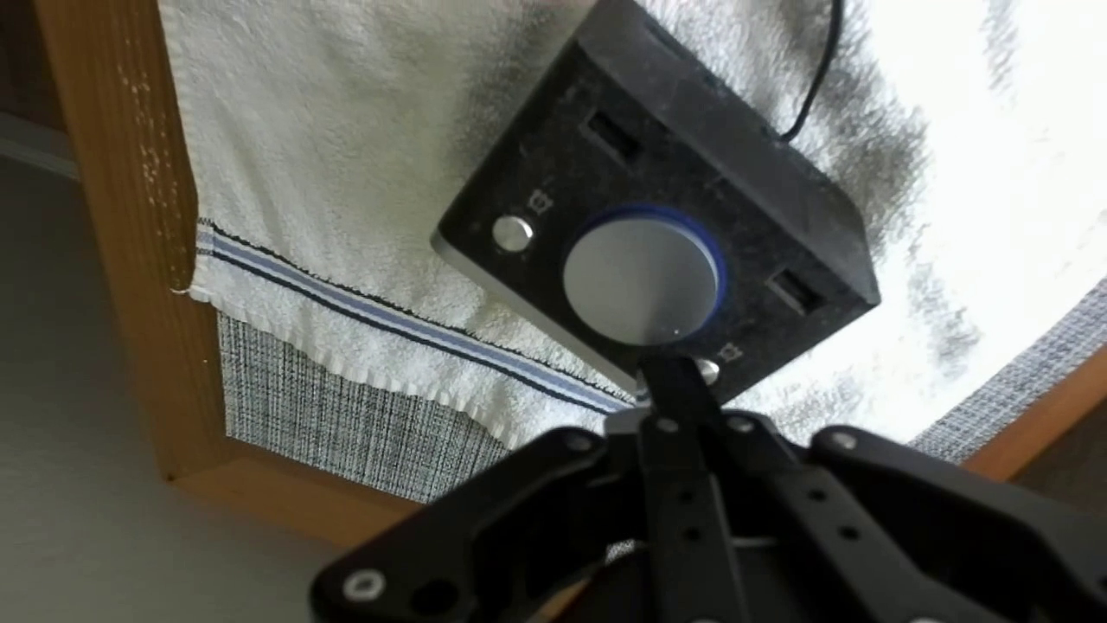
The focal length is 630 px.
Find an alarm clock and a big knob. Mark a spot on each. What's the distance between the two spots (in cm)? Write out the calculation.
Alarm clock: at (662, 194), depth: about 14.7 cm
Big knob: at (642, 285), depth: about 15.9 cm
Offset in the image plane: about 2.1 cm
Depth offset = 15.9 - 14.7 = 1.2 cm
Straight-line distance = sqrt(offset in the image plane^2 + depth offset^2) = sqrt(2.1^2 + 1.2^2) = 2.4 cm
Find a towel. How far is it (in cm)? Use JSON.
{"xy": [373, 208], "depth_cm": 24.2}
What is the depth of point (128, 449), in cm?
66.0
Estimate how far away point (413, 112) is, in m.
0.213
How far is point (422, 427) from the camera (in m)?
0.323
